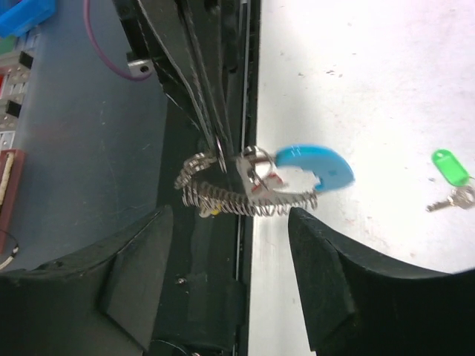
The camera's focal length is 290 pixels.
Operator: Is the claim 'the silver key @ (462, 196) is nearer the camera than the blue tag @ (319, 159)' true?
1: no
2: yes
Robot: 1
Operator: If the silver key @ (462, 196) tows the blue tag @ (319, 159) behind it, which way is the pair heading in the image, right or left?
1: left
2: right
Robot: 2
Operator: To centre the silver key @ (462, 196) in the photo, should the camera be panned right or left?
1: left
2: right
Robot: 2
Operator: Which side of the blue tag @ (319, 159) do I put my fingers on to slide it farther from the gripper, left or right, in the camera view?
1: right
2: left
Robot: 2
